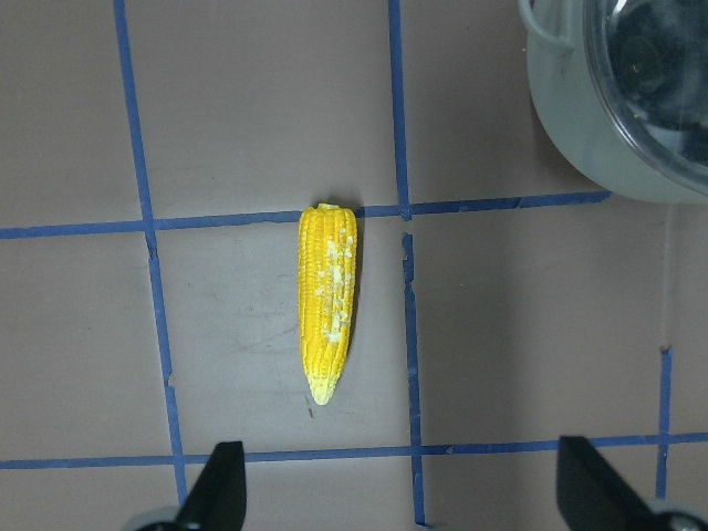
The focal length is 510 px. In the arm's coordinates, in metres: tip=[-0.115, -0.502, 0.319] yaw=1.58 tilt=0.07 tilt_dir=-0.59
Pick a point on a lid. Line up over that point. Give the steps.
Lid: at (647, 44)
Where the gripper would land: (384, 272)
Error right in the picture ≈ 0.204 m
Error up in the picture ≈ 0.188 m
Picture right, in the arm's axes = (cos(yaw), sin(yaw)) = (cos(1.58), sin(1.58)) = (-0.009, 1.000)
Picture up, in the arm's axes = (-sin(yaw), cos(yaw)) = (-1.000, -0.009)
Move = error right * picture right + error up * picture up = 0.204 * (-0.009, 1.000) + 0.188 * (-1.000, -0.009) = (-0.190, 0.202) m
Target = tip + move = (-0.115, -0.502) + (-0.190, 0.202) = (-0.305, -0.300) m
Length of the move = sqrt((-0.190)^2 + 0.202^2) = 0.277 m
Already lined up (within 0.02 m)? 0.277 >= 0.02, so no
